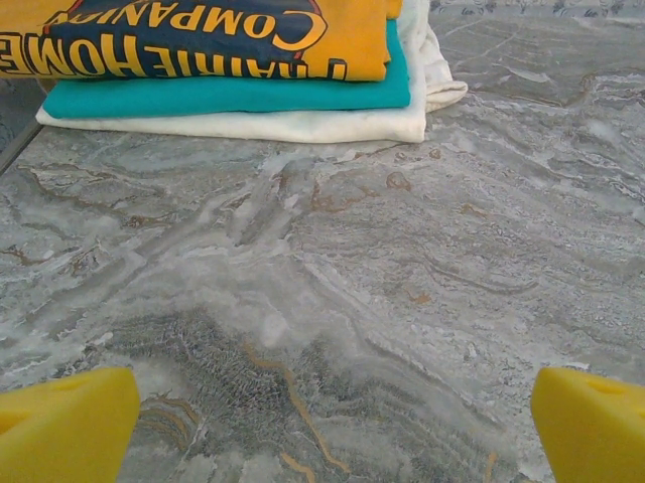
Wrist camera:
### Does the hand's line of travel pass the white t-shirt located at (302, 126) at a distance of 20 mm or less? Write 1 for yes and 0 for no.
0

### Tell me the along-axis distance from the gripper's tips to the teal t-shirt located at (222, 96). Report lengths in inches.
approximately 7.0 in

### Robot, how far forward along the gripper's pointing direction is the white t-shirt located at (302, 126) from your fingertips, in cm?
approximately 17.8 cm

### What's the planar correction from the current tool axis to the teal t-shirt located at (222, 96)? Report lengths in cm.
6.6 cm to the left, 4.9 cm up

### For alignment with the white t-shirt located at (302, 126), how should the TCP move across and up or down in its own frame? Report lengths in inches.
0.7 in to the left, 1.3 in up

